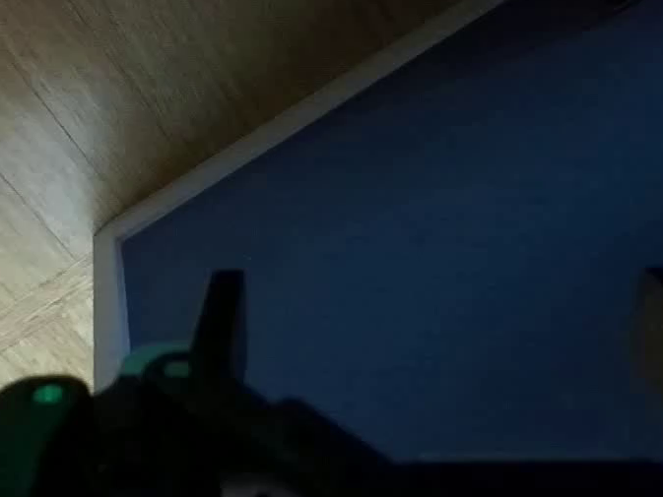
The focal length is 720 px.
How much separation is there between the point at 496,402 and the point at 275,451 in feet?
1.92

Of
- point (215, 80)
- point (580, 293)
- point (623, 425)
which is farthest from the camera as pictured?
point (215, 80)

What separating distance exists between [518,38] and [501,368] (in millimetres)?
668

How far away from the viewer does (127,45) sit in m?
1.23

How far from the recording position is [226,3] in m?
1.24

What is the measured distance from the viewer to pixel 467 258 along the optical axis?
80.6 centimetres

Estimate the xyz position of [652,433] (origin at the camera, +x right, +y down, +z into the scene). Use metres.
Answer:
(0.238, 0.137, 0.555)

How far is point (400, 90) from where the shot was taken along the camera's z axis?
3.950ft

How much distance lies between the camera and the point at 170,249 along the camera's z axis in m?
1.17

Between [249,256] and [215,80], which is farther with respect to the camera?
[215,80]

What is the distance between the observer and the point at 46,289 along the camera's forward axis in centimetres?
139.0

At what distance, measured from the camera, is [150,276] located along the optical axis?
1.13 meters

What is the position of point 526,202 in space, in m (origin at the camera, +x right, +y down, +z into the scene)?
(0.221, -0.053, 0.829)

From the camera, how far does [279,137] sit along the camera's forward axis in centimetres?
129.1

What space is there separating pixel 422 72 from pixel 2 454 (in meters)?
1.19

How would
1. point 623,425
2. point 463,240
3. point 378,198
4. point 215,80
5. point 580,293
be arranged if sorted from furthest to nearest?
point 215,80 > point 378,198 > point 463,240 > point 580,293 > point 623,425

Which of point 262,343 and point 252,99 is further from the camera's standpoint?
point 252,99

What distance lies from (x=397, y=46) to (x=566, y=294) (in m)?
0.77

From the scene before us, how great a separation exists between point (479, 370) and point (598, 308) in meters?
0.12

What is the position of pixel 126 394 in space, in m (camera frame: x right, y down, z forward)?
(-0.033, 0.023, 0.116)

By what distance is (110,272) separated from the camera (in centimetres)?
120.8

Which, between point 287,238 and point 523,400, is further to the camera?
point 287,238

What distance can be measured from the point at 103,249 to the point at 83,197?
4.62 inches
